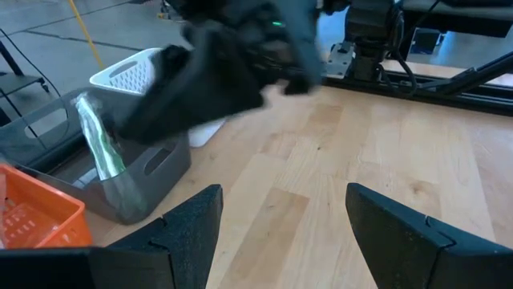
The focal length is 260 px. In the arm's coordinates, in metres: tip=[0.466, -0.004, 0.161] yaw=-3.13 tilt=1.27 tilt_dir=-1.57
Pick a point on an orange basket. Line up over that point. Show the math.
Orange basket: at (43, 221)
Where the gripper would land: below the picture
Gap right in the picture ≈ -0.251 m
Gap up in the picture ≈ 0.103 m
Picture right, in the arm's axes = (cos(yaw), sin(yaw)) = (cos(-3.13), sin(-3.13)) = (-1.000, -0.012)
Picture up, in the arm's axes = (-sin(yaw), cos(yaw)) = (0.012, -1.000)
Move = gap right · picture right + gap up · picture up = -0.251 · (-1.000, -0.012) + 0.103 · (0.012, -1.000) = (0.252, -0.100) m
Goal = tip + move = (0.466, -0.004) + (0.252, -0.100) = (0.718, -0.104) m
Distance to move = √(0.252² + (-0.100)²) = 0.271 m
Lined up already (within 0.02 m)? 0.271 ≥ 0.02, so no
